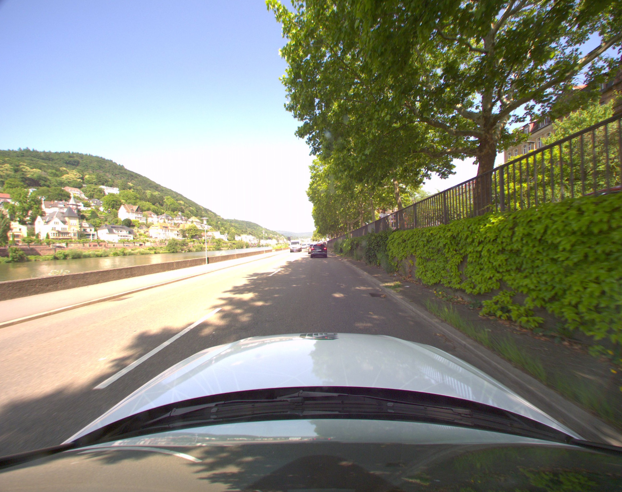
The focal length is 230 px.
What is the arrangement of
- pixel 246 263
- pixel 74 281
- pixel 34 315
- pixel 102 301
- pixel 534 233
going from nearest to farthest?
pixel 534 233
pixel 34 315
pixel 102 301
pixel 74 281
pixel 246 263

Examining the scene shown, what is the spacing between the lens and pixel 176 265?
16.2 metres

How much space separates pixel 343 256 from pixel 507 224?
19402 millimetres

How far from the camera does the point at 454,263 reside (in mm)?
5610

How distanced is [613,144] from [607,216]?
0.87m

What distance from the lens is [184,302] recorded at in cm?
645

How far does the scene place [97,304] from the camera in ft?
22.9

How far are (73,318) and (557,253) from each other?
30.8 feet

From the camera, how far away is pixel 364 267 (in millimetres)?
12759

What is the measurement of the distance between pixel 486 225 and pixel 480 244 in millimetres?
377

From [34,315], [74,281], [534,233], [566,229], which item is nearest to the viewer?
[566,229]

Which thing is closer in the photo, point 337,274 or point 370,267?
point 337,274

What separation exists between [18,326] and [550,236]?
1016 centimetres

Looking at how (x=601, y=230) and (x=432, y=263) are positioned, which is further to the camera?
(x=432, y=263)

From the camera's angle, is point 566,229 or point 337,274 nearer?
point 566,229

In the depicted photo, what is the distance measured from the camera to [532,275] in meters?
3.47

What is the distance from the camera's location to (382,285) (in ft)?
25.4

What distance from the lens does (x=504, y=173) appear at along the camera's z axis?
4.31 m

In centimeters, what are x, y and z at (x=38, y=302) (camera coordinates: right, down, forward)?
(-836, 173, 704)

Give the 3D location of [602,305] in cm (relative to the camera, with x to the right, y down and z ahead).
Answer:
(325, 68, 263)

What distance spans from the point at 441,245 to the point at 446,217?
0.91 m

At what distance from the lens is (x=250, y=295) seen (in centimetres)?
693

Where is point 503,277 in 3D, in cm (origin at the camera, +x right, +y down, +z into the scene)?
(332, 57, 411)
